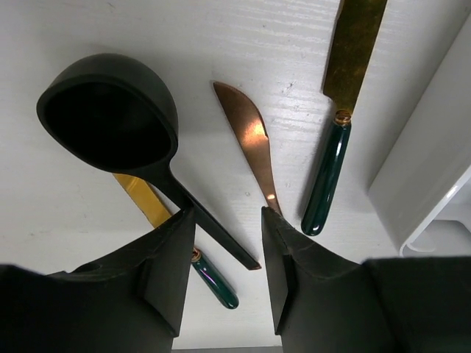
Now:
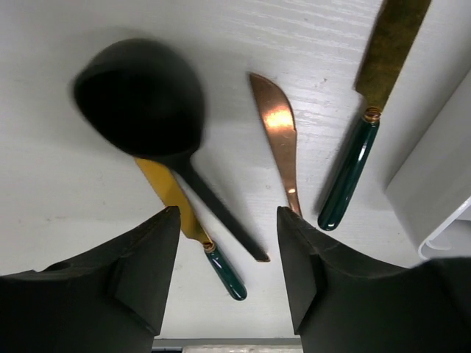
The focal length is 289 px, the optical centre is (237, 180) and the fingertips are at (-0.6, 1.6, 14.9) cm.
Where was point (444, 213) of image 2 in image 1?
[422, 214]
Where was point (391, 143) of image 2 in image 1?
[367, 144]
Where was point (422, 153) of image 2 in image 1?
[399, 154]
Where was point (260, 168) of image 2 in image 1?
[237, 175]
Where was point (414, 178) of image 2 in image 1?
[393, 179]
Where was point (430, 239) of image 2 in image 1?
[410, 241]
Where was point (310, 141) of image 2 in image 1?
[285, 146]
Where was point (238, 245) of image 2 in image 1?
[225, 253]
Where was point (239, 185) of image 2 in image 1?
[219, 193]
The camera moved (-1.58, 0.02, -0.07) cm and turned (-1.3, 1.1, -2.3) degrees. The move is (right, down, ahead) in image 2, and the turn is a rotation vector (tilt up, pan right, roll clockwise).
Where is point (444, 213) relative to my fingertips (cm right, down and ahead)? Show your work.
Same point in image 1: (422, 214)
Lens distortion: small
Corrected for the turn = (422, 214) rotated by (1.3, -1.1, 2.3) degrees = (412, 214)
Parallax in x = 412 - 444 = -32 px
Pixels from centre = 412 - 237 = 175 px
Depth = (focal length * move right - pixels from centre * move ahead) / parallax = (289 * (-1.58) - 175 * (-0.07)) / (-32) = (-456.62 - (-12.25)) / (-32) = -444.37 / (-32) = 13.9 cm
Right of the camera = (x - centre x) * depth / focal length = (444 - 237) * 13.9 / 289 = 10.0 cm
Down from the camera = (y - centre y) * depth / focal length = (213 - 180) * 13.9 / 289 = 1.6 cm
From the fingertips = (right, down, depth) - fingertips = (10.0, 1.6, 13.9) - (-0.6, 1.6, 14.9) = (10.6, 0.0, -1.0) cm
Between the fingers? no
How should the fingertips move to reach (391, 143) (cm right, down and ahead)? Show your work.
Same point in image 1: (367, 144)
Lens distortion: small
Corrected for the turn = (367, 144) rotated by (1.3, -1.1, 2.3) degrees = (362, 143)
Parallax in x = 362 - 391 = -29 px
Pixels from centre = 362 - 237 = 125 px
Depth = (focal length * move right - pixels from centre * move ahead) / parallax = (289 * (-1.58) - 125 * (-0.07)) / (-29) = (-456.62 - (-8.75)) / (-29) = -447.87 / (-29) = 15.4 cm
Right of the camera = (x - centre x) * depth / focal length = (391 - 237) * 15.4 / 289 = 8.2 cm
Down from the camera = (y - centre y) * depth / focal length = (143 - 180) * 15.4 / 289 = -2.0 cm
From the fingertips = (right, down, depth) - fingertips = (8.2, -2.0, 15.4) - (-0.6, 1.6, 14.9) = (8.8, -3.6, 0.5) cm
Between the fingers? no
